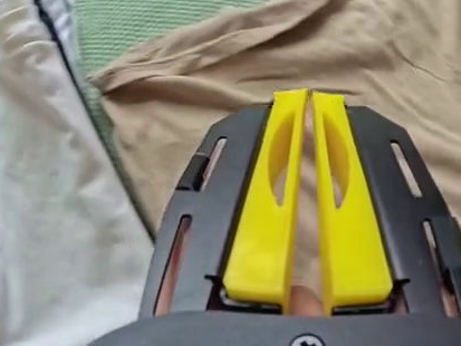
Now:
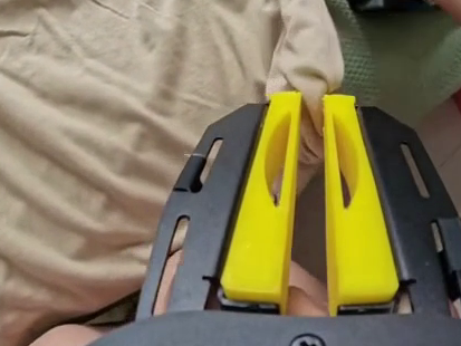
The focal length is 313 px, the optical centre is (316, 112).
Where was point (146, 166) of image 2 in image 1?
out of view
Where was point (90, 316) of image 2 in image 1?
hidden
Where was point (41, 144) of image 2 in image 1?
hidden
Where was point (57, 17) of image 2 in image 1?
[382, 78]
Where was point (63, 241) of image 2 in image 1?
hidden
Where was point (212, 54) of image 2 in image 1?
out of view
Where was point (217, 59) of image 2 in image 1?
out of view
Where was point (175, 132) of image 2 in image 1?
out of view
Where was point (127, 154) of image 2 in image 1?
out of view
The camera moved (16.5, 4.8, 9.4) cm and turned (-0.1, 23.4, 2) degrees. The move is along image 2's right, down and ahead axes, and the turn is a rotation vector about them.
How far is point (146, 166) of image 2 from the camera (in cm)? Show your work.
Same point in image 1: out of view, so can't triangulate
Depth: about 20.9 cm
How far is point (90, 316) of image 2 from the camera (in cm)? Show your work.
Same point in image 1: hidden, so can't triangulate
Depth: about 18.9 cm
